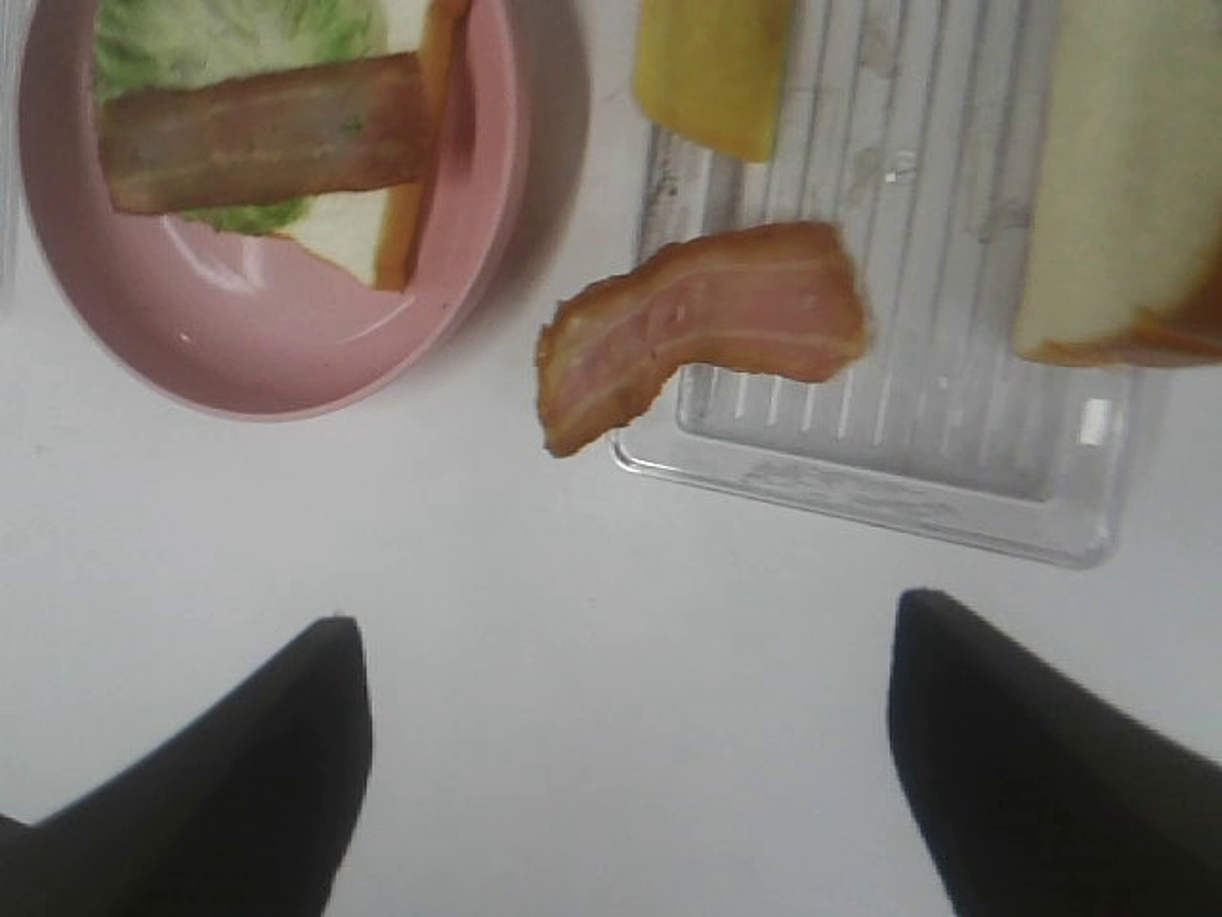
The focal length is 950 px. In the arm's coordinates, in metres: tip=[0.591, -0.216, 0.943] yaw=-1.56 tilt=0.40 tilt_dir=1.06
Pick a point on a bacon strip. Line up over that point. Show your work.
Bacon strip: at (753, 300)
Spot straight below the gripper: (810, 424)
Gap right in the image ~ -0.017 m
Gap up in the image ~ 0.039 m
Image right, in the arm's axes = (cos(yaw), sin(yaw)) = (cos(-1.56), sin(-1.56)) = (0.011, -1.000)
Image up, in the arm's axes = (-sin(yaw), cos(yaw)) = (1.000, 0.011)
Move = gap right * image right + gap up * image up = -0.017 * (0.011, -1.000) + 0.039 * (1.000, 0.011) = (0.039, 0.017) m
Goal = tip + move = (0.591, -0.216) + (0.039, 0.017) = (0.630, -0.199) m
Distance to move = sqrt(0.039**2 + 0.017**2) = 0.043 m
Lined up to begin with (within 0.02 m)? 0.043 >= 0.02, so no
